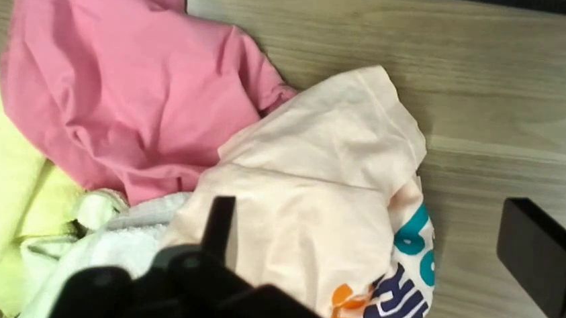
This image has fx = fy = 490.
The spot at column 72, row 88 and the spot at column 107, row 279 differ in depth, and the closer of them is the spot at column 107, row 279.
Along the camera's viewing axis, the spot at column 154, row 204 is 36.9 centimeters out.
The Euclidean distance from the spot at column 72, row 18 to the spot at column 138, row 190 measures 13.2 centimeters.
The camera is separated from the spot at column 90, row 216 by 39.0 centimeters.
